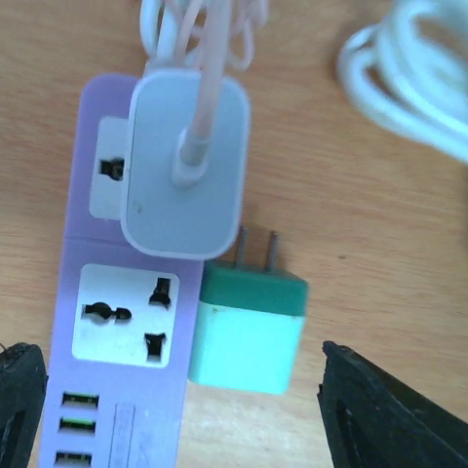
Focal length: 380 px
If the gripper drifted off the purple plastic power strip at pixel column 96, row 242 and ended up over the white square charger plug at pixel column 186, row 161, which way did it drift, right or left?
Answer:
right
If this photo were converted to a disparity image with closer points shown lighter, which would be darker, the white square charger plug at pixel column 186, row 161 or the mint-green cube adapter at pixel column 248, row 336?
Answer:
the mint-green cube adapter
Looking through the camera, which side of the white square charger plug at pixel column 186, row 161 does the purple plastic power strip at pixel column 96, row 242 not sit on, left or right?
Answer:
right
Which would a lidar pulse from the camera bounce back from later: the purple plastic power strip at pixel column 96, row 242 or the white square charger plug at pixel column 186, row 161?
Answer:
the purple plastic power strip
